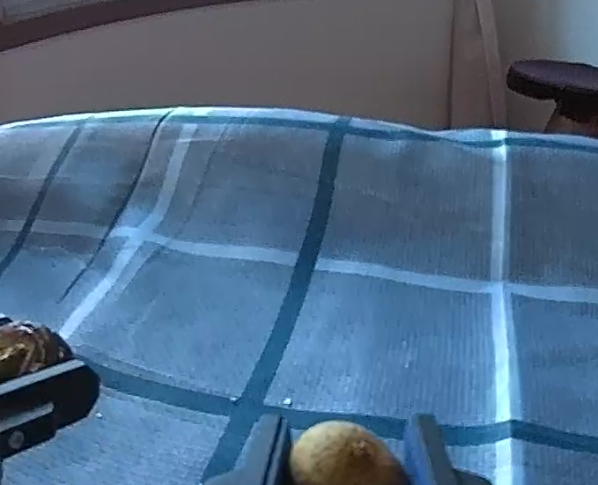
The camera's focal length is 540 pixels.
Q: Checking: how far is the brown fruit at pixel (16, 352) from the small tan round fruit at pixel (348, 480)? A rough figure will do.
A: roughly 11 cm
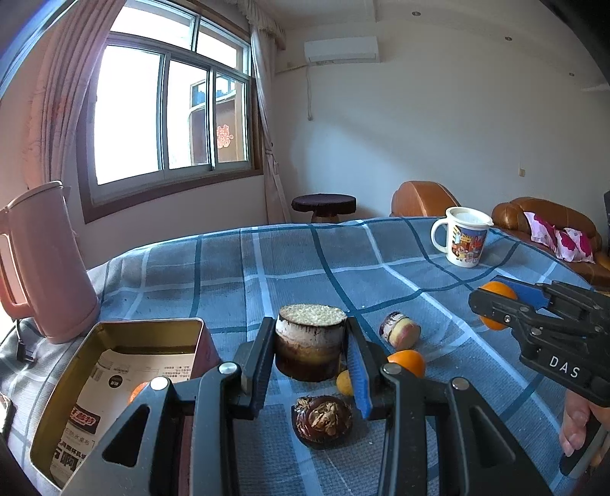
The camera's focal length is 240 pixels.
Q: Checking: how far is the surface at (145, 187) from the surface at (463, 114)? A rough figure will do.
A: roughly 295 cm
